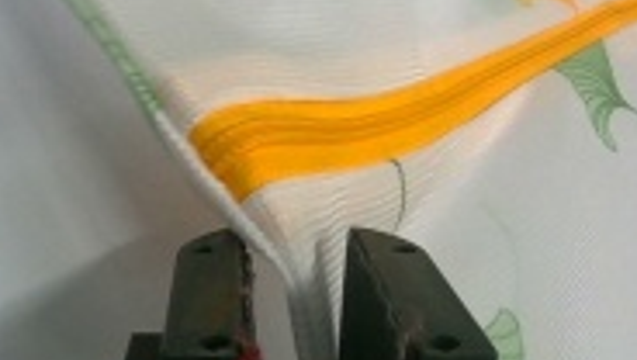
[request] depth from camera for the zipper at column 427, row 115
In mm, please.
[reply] 190 millimeters
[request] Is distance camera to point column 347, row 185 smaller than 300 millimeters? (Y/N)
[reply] Y
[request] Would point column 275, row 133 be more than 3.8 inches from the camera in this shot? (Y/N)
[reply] Y
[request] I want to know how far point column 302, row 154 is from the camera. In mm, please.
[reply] 146 millimeters
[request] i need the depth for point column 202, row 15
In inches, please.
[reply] 5.8 inches
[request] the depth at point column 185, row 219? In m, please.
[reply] 0.114 meters
